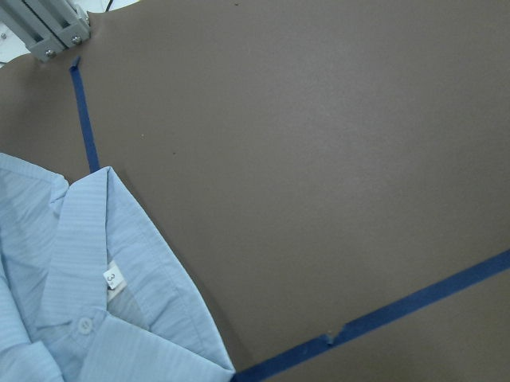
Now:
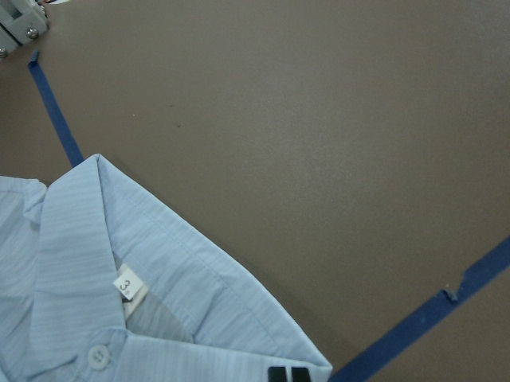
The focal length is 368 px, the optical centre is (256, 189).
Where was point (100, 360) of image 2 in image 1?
[86, 328]
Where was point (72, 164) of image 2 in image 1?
[89, 166]
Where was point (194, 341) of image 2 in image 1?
[150, 330]
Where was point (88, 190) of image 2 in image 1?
[97, 195]
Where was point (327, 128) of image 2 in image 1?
[284, 183]
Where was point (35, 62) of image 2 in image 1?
[75, 67]
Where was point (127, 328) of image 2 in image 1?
[107, 309]
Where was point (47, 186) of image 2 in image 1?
[69, 184]
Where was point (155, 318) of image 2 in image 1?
[127, 306]
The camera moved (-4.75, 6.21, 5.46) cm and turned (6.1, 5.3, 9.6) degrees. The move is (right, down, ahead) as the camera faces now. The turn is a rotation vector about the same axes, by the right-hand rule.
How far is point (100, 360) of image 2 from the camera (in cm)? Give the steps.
Match in image 1: (86, 328)
Lens distortion: small
Without the rotation = (86, 328) rotated by (-6.1, -5.3, -9.6) degrees = (65, 416)
Parallax in y = 416 - 360 = 56 px
Pixels from centre = 416 - 189 = 227 px
Depth = (focal length · move down - pixels from centre · move ahead) / parallax = (368 · 6.21 - 227 · 5.46) / 56 = (2285.28 - 1239.42) / 56 = 1045.86 / 56 = 18.7 cm
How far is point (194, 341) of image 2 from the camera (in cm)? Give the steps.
Match in image 1: (150, 330)
Lens distortion: small
Without the rotation = (150, 330) rotated by (-6.1, -5.3, -9.6) degrees = (136, 402)
Parallax in y = 402 - 341 = 61 px
Pixels from centre = 402 - 189 = 213 px
Depth = (focal length · move down - pixels from centre · move ahead) / parallax = (368 · 6.21 - 213 · 5.46) / 61 = (2285.28 - 1162.98) / 61 = 1122.3 / 61 = 18.4 cm
